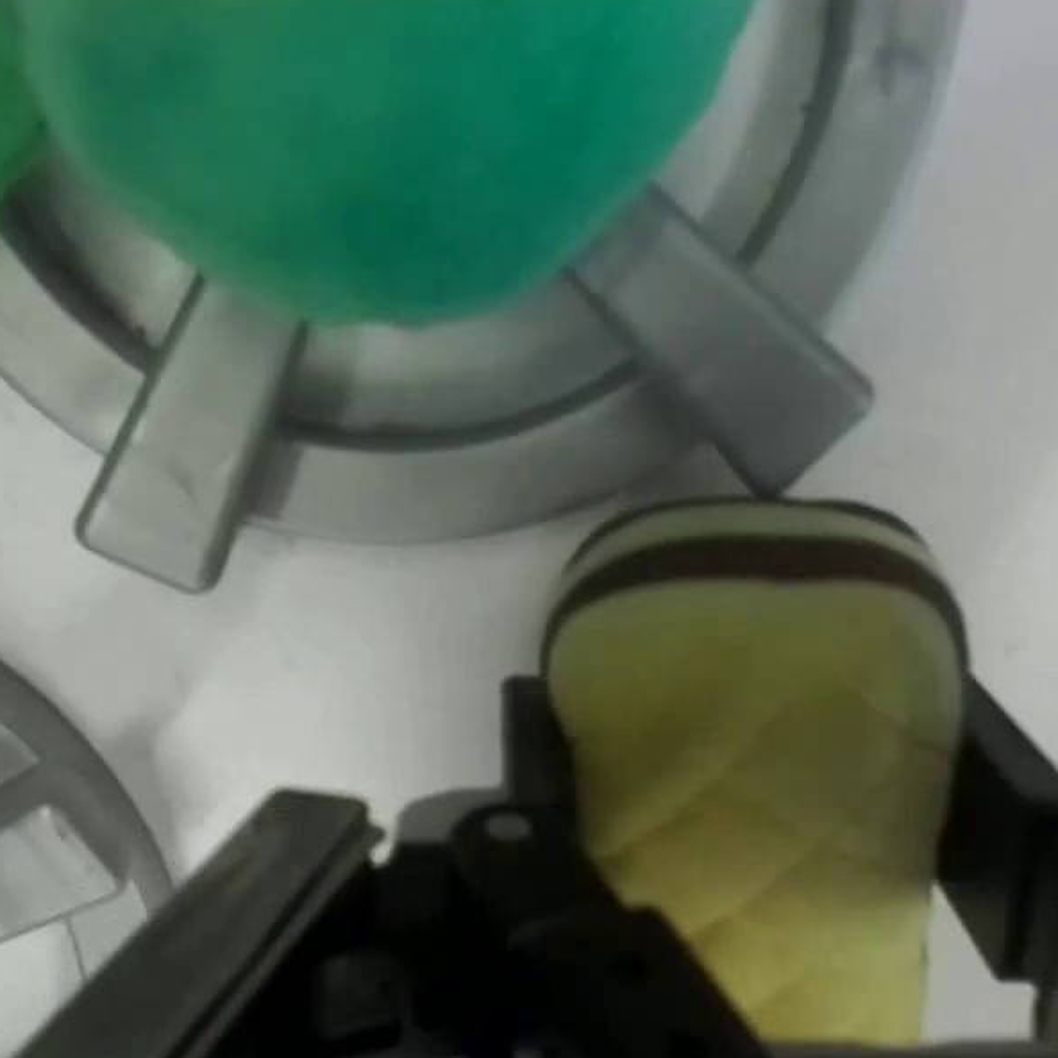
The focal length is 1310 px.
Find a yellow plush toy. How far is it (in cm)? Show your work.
Pixel: (767, 819)
Edge pixels: (569, 745), (951, 788)
Size in pixels = sqrt((951 - 569)^2 + (788 - 745)^2) = 384 px
Actual size ≈ 4.3 cm
Distance from the camera = focal length * actual size / size in pixels = 1310 * 4.3 / 384 = 14.7 cm
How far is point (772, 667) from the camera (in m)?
0.14
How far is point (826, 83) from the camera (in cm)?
15.0
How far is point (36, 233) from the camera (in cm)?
15.9
